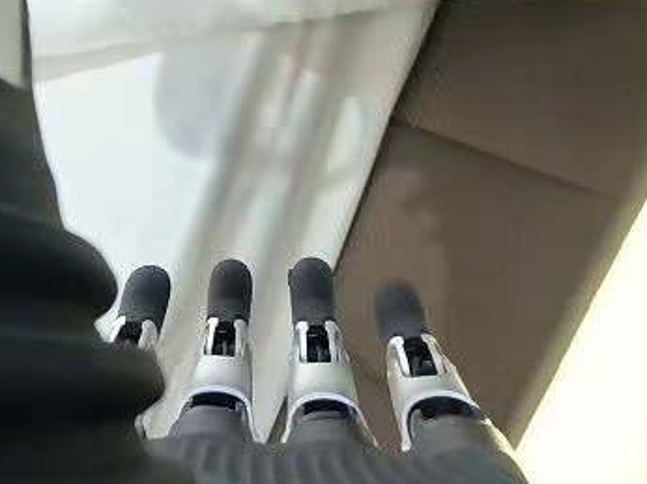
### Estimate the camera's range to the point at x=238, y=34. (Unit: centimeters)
Its depth is about 41.1 cm.

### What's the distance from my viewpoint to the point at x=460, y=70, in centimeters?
Somewhere near 47.7 cm.

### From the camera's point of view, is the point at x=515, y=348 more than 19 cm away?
yes

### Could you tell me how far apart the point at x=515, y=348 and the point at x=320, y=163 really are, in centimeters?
Roughly 19.4 cm in a straight line.

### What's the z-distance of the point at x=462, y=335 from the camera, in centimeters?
46.6 cm from the camera.

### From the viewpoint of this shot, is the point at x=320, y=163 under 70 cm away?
yes

